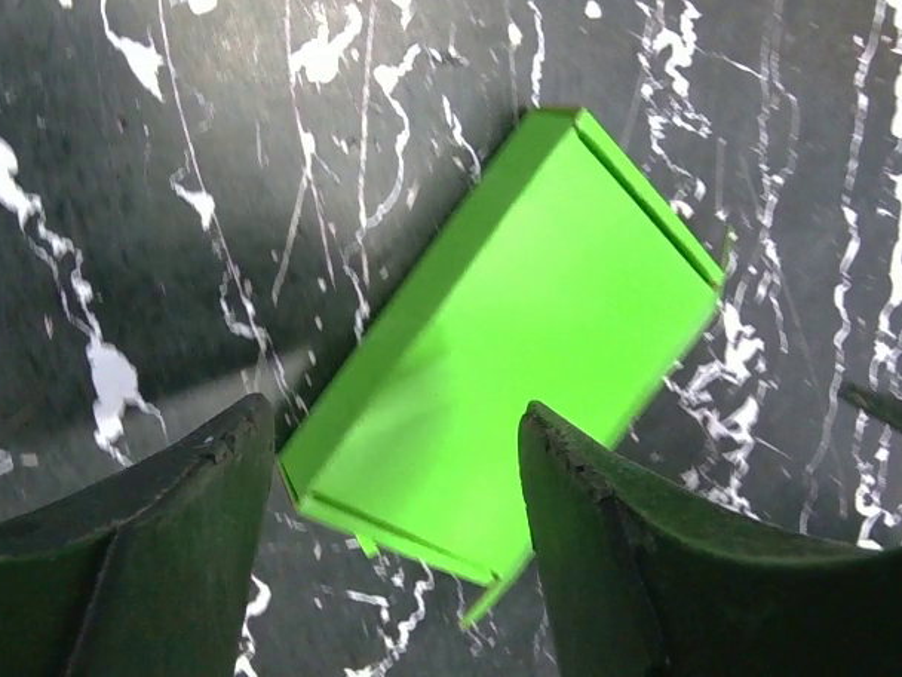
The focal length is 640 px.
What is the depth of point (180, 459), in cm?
9.9
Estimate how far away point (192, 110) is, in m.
0.151
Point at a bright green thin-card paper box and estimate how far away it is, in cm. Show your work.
Pixel: (552, 305)
Endpoints: (377, 544), (645, 179)
Size in the image = sqrt((645 - 377)**2 + (544 - 179)**2) = 453 px
Physical size ~ 12.8 cm
Distance from the camera = focal length * physical size / size in the image = 640 * 12.8 / 453 = 18.1 cm
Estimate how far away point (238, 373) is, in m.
0.178
